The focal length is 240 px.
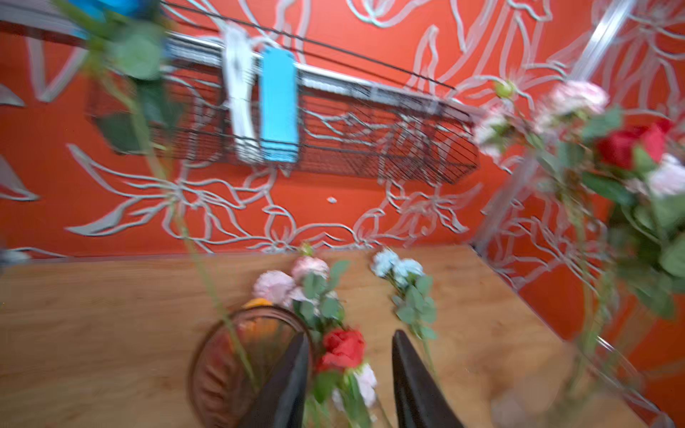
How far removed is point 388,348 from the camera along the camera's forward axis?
18.33 inches

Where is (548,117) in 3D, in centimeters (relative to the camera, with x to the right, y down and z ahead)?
(28.1, -11.6, 33.5)

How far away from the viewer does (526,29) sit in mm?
528

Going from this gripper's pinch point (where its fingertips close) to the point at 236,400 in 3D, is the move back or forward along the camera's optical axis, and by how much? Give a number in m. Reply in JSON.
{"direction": "forward", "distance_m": 0.108}

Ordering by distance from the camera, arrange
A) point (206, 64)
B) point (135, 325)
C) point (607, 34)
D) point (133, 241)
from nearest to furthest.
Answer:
1. point (206, 64)
2. point (135, 325)
3. point (133, 241)
4. point (607, 34)

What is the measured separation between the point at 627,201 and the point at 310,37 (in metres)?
0.499

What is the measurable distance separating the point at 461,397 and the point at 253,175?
0.562 metres

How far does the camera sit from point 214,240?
564 mm

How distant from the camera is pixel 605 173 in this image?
30.2 centimetres

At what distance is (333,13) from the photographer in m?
0.409

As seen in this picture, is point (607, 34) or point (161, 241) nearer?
point (161, 241)

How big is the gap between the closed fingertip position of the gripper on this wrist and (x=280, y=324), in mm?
169

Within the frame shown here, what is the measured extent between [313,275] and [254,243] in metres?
0.234

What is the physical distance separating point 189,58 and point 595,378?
2.284 ft

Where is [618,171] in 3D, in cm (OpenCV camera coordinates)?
(32.2, -3.8, 28.4)

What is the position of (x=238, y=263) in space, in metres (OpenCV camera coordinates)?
(-0.253, 0.124, 0.551)

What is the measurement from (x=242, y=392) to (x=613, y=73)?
923mm

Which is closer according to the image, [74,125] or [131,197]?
[74,125]

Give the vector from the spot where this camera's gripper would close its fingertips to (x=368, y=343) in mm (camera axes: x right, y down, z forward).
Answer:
(40, 198, 369)

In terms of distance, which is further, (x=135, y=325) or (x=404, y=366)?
(x=135, y=325)

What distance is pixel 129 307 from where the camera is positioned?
418 millimetres

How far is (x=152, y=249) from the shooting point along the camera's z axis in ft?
1.735

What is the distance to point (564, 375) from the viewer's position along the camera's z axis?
337mm

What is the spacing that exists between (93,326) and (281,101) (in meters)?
0.449

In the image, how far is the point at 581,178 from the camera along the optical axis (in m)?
0.313

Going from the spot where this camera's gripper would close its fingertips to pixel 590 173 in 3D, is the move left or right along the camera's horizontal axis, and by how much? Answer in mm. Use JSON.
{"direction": "right", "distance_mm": 312}

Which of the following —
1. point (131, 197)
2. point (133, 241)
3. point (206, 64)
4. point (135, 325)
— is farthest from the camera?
point (133, 241)
